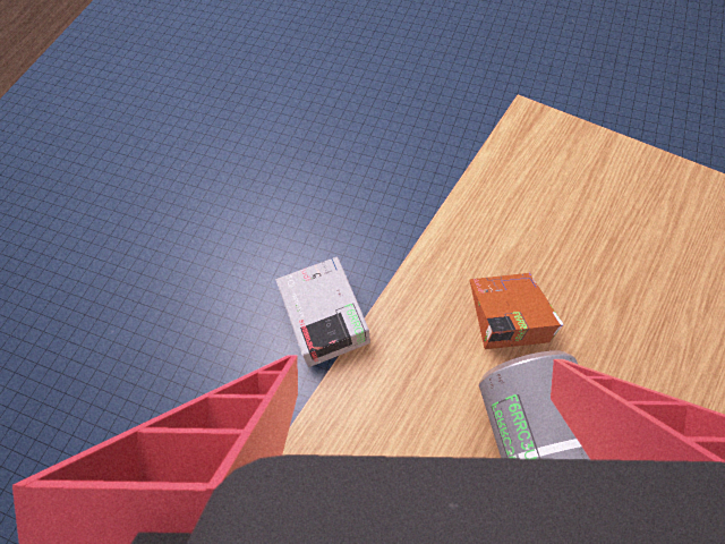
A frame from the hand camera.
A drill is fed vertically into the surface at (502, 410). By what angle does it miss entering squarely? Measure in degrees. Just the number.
59
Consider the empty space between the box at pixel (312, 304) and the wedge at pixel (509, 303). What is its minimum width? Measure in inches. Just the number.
3
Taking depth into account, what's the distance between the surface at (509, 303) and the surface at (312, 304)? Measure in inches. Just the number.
6
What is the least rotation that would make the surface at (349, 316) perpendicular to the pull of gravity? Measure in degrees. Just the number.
0
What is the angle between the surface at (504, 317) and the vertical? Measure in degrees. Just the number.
59
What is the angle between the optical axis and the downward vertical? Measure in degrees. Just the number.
28
